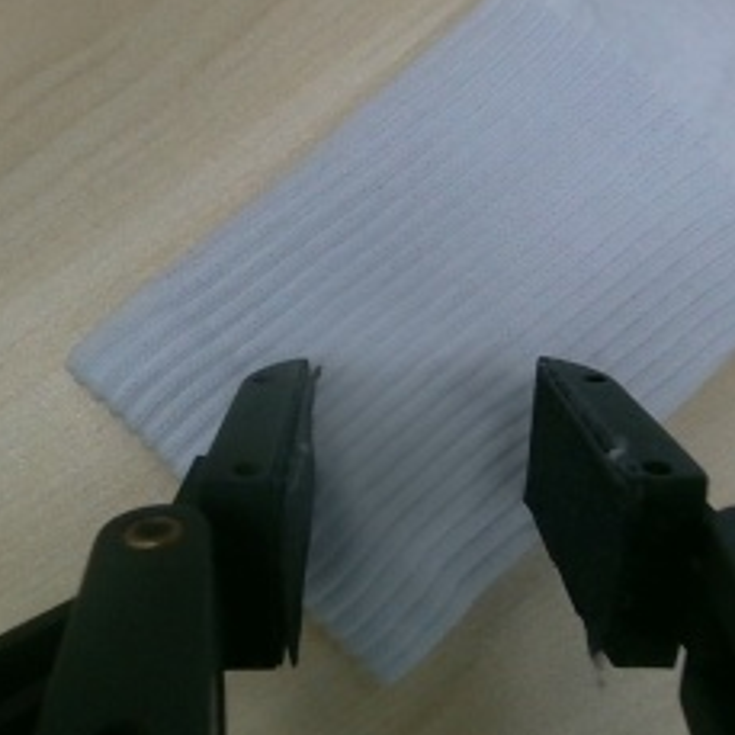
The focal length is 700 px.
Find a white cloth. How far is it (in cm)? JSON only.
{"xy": [653, 162], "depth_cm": 12.0}
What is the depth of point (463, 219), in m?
0.118
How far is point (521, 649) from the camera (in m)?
0.118
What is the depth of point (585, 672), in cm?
11.9
